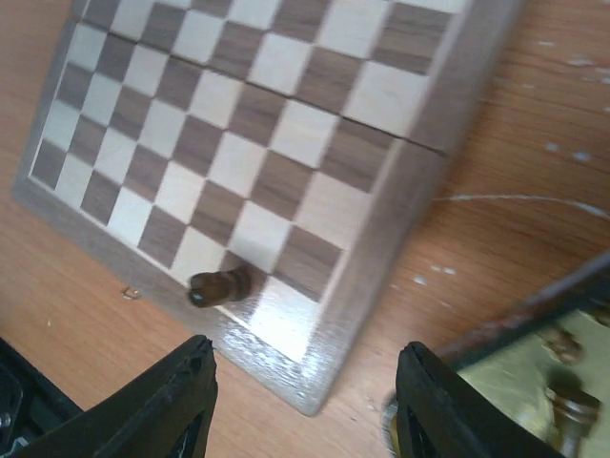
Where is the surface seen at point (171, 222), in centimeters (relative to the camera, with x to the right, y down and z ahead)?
(-8.1, -0.3, 22.5)

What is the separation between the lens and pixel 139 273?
23.4 centimetres

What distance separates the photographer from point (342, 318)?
0.180 meters

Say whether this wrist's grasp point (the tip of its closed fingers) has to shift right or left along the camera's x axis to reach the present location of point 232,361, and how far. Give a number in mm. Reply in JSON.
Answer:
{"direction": "left", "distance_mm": 41}

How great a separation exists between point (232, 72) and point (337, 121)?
7.3 cm

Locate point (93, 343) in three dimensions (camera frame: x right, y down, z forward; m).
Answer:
(-0.161, 0.088, 0.282)

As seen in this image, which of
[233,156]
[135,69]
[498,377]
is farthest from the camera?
[135,69]

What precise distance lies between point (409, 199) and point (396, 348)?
79 millimetres

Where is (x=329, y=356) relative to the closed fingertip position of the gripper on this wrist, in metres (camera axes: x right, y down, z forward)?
(0.011, 0.031, 0.087)

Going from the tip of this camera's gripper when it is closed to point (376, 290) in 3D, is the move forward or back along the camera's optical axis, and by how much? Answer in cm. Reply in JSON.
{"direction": "forward", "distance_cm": 7.9}

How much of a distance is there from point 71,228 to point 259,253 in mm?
153

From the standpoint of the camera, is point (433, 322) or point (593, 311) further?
point (433, 322)

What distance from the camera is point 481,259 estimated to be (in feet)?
0.590

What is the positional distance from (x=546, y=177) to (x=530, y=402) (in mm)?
102

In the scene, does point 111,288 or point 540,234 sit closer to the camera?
point 540,234

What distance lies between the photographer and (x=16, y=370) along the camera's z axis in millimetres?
314

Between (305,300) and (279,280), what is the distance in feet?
0.057

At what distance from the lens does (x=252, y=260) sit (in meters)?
0.201

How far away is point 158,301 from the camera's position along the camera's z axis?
0.227 metres

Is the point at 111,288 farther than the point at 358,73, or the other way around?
the point at 111,288

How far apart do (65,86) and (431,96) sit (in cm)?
25.5

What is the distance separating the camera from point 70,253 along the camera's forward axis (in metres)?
0.296

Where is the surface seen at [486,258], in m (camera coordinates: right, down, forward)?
(0.088, 0.015, 0.179)

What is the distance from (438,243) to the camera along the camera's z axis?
188mm

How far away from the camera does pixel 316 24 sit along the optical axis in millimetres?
192

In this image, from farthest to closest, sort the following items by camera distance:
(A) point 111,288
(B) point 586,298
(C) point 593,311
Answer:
(A) point 111,288
(C) point 593,311
(B) point 586,298

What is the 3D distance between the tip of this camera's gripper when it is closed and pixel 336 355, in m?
0.092
